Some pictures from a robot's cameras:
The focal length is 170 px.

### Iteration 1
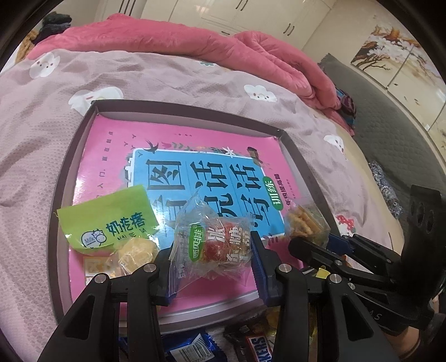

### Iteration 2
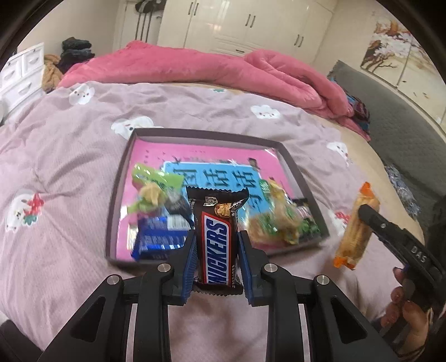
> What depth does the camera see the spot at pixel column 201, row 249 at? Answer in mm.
About 103 mm
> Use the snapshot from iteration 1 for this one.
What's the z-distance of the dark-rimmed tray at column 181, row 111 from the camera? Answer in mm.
About 207 mm
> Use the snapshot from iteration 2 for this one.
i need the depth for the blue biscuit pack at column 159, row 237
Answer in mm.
About 160 mm
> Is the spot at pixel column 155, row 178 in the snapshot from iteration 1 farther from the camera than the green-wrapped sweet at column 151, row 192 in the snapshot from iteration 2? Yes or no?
No
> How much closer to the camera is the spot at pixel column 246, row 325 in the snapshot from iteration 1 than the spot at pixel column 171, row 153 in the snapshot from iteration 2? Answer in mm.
174 mm
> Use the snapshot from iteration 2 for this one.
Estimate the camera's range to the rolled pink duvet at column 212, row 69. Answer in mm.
About 571 mm
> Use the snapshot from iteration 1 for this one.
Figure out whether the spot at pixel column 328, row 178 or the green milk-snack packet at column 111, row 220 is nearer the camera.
The green milk-snack packet at column 111, row 220
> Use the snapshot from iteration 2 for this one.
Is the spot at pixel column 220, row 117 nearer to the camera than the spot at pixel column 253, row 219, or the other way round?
The spot at pixel column 253, row 219
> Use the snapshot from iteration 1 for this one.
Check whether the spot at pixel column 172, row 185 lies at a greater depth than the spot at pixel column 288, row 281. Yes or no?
Yes
